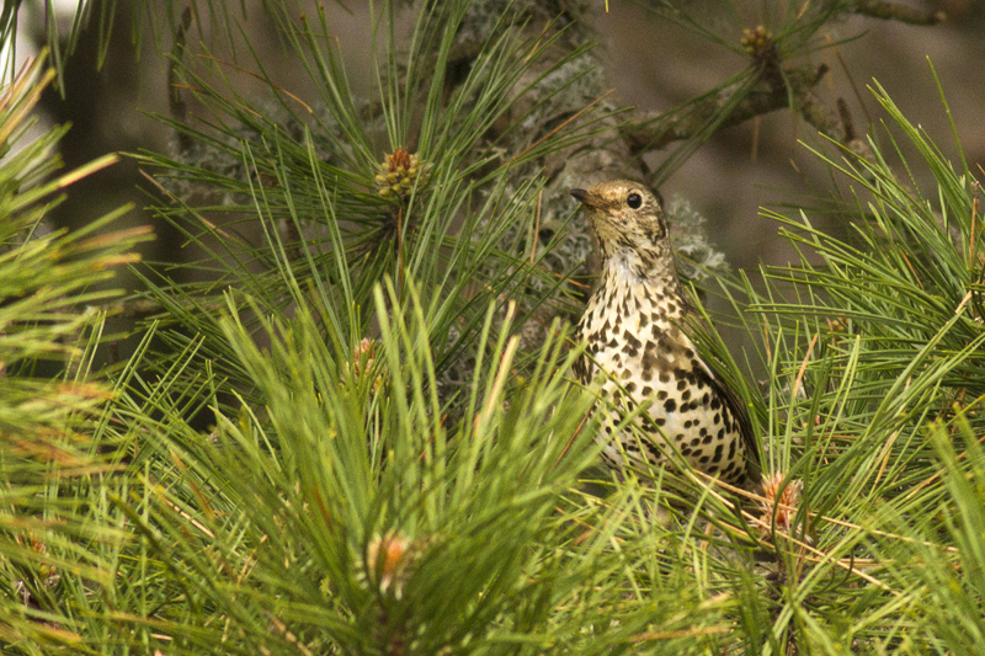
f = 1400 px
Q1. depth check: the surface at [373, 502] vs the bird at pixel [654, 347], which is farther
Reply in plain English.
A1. The bird at pixel [654, 347] is more distant.

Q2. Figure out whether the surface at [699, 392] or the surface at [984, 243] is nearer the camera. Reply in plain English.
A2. The surface at [984, 243] is in front.

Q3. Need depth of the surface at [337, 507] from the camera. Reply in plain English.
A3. Its depth is about 46.0 cm.

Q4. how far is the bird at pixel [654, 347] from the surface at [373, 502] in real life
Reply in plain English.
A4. ~33.8 cm

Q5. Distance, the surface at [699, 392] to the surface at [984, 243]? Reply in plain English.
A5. 21.0 cm

